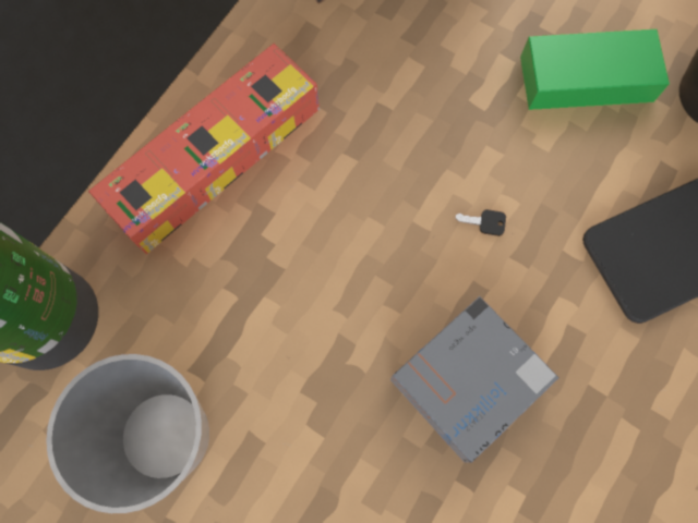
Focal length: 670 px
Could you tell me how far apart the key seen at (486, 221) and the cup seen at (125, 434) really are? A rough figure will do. 0.30 meters
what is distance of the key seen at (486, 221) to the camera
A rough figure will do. 0.50 meters
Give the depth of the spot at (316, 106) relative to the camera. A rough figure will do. 0.52 meters
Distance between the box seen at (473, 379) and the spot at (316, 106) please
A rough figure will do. 0.24 meters
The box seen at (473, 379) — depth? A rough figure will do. 0.44 meters
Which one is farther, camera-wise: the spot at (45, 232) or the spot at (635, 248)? the spot at (45, 232)
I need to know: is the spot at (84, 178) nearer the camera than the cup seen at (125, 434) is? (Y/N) N
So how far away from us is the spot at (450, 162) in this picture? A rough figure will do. 0.51 meters
